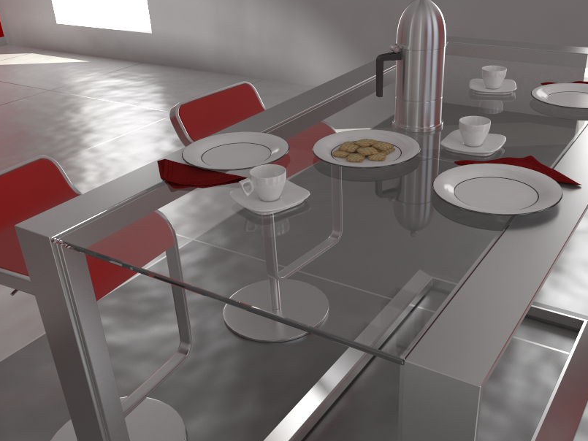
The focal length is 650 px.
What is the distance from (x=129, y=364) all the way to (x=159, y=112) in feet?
10.2

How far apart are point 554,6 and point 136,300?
3.30 m

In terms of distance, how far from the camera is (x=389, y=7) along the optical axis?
488cm

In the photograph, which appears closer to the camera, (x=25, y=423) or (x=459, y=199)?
(x=459, y=199)

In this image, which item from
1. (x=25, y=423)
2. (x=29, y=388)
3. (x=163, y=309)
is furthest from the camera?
(x=163, y=309)

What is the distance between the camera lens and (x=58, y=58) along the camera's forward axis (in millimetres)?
6980

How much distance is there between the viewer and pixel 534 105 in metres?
1.54

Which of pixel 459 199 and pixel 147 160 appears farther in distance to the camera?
pixel 147 160

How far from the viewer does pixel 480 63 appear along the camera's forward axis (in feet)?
6.32

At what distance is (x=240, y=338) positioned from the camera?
243 centimetres

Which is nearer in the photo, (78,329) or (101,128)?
(78,329)

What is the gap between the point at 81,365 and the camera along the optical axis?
117 centimetres

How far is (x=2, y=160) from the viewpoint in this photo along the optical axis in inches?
168

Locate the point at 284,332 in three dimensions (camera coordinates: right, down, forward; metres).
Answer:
(-0.04, 0.42, 2.43)

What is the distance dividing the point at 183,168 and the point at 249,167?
5.4 inches

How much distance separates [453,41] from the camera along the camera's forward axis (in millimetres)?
2213

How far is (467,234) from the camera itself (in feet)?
3.22

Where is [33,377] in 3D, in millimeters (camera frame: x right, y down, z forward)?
(-914, 550, 2302)

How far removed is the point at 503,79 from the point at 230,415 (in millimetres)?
1305

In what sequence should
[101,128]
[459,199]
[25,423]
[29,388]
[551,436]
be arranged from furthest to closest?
[101,128] → [29,388] → [25,423] → [551,436] → [459,199]

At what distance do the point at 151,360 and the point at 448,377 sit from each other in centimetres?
181

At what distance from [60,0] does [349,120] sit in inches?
256

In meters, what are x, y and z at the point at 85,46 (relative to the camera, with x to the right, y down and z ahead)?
(-2.19, -1.83, 6.99)
